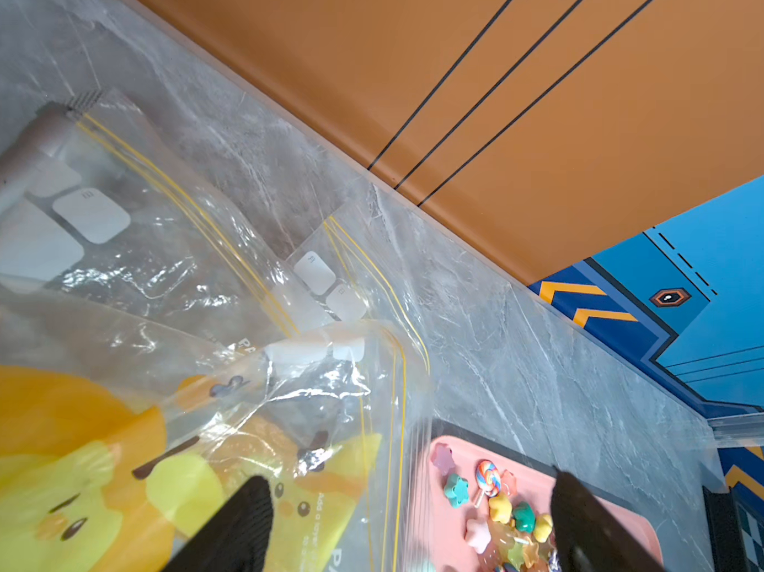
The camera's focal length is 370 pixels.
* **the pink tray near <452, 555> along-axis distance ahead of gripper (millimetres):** 108
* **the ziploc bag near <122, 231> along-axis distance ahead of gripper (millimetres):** 104
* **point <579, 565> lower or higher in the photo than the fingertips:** lower
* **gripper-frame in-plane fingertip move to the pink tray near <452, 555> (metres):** 0.030 to the right, then 0.223 down
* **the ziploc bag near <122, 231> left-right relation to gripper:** left
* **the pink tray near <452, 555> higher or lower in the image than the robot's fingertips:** lower
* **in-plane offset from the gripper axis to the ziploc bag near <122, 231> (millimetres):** 137 to the left, then 30 up
